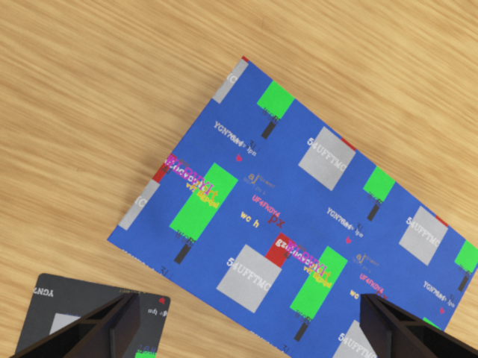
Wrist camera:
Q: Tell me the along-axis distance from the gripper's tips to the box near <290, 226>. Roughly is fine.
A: about 7 centimeters
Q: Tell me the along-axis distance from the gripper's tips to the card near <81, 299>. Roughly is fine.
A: about 7 centimeters
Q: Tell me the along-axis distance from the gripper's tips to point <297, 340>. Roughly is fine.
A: about 6 centimeters
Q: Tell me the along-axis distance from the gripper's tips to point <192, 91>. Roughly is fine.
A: about 11 centimeters
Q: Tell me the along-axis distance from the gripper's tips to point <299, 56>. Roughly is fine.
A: about 14 centimeters
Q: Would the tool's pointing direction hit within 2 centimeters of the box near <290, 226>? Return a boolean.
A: false
